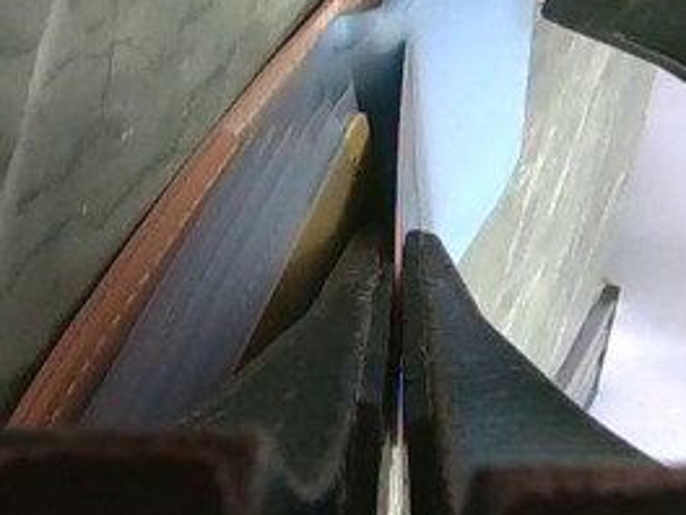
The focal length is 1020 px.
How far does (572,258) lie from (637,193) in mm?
179

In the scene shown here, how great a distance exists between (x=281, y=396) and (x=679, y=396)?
61.1 cm

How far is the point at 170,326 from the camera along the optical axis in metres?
0.122

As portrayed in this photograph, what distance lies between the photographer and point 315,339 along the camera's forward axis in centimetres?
10.0

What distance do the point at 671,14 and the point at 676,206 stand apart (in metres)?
0.422

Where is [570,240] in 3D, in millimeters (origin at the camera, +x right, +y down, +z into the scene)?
(92, -7, 408)

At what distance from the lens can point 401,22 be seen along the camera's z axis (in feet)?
0.497

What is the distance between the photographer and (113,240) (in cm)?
11.6

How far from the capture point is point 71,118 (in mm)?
102

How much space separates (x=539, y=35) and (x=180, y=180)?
160mm

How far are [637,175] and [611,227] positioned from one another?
75mm

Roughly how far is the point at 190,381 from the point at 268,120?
3.5 centimetres

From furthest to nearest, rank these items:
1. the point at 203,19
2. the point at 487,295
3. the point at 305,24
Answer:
the point at 487,295
the point at 305,24
the point at 203,19

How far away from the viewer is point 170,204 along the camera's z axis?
122 millimetres

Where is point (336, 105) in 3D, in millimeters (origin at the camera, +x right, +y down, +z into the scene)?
(-1, -22, 143)

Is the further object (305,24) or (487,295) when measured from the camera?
(487,295)

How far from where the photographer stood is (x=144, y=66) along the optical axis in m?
0.109

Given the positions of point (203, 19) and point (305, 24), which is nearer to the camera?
point (203, 19)

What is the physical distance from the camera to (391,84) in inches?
5.90

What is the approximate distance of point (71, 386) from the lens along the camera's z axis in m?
0.113

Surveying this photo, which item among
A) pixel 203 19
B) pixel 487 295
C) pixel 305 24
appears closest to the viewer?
pixel 203 19

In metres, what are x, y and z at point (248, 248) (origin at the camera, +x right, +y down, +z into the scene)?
(-0.012, -0.001, 0.128)
